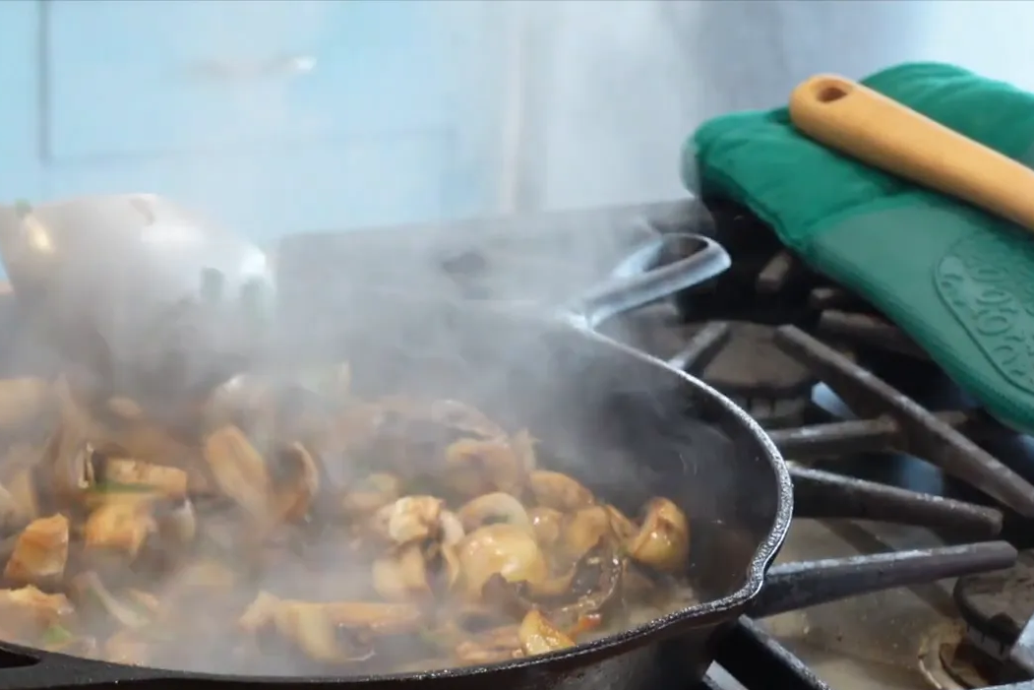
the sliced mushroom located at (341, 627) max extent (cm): 4.6
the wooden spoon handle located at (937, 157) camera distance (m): 1.215
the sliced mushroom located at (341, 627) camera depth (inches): 33.9
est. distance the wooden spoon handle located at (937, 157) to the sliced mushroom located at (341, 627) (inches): 19.4
